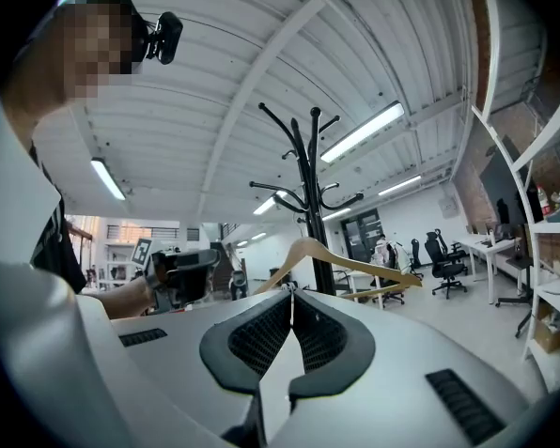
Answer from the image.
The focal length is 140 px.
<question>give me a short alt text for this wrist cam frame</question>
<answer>Gripper near a wooden hanger in an office</answer>
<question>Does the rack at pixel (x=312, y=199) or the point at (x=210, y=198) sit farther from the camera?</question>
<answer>Probably the point at (x=210, y=198).</answer>
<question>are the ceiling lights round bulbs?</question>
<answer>No, the ceiling lights are long, straight tubes or strips.</answer>
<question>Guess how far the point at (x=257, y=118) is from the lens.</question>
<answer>Somewhere near 1.48 metres.</answer>
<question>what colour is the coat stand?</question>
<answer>The coat stand is black.</answer>
